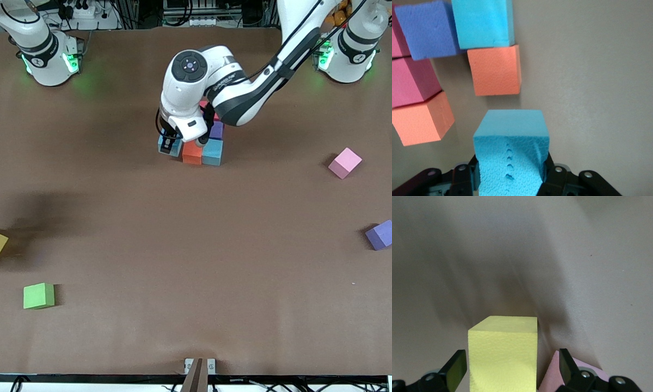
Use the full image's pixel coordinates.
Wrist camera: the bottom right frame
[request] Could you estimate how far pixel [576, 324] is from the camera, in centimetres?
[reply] 18.8 cm
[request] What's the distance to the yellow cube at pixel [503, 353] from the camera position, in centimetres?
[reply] 12.2 cm
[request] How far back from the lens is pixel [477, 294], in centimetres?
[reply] 19.4 cm
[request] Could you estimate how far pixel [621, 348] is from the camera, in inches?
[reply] 7.3 in
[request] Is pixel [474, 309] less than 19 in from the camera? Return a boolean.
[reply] True
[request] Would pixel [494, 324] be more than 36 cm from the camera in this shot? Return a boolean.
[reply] False
